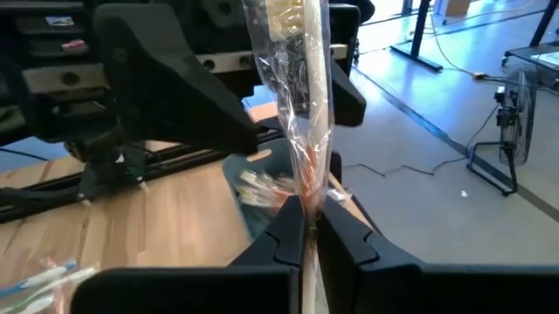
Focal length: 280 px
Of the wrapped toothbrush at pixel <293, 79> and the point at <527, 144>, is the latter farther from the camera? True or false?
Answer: true
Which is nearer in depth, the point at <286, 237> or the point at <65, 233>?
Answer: the point at <286, 237>
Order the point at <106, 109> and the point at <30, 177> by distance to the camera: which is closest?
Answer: the point at <106, 109>
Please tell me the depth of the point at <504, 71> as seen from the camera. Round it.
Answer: 249 cm
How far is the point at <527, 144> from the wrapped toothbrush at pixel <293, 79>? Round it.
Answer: 174 cm
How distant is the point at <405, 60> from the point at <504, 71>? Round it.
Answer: 86 cm
